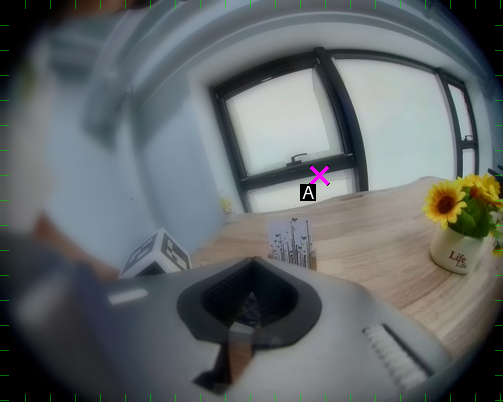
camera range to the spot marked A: 80 centimetres
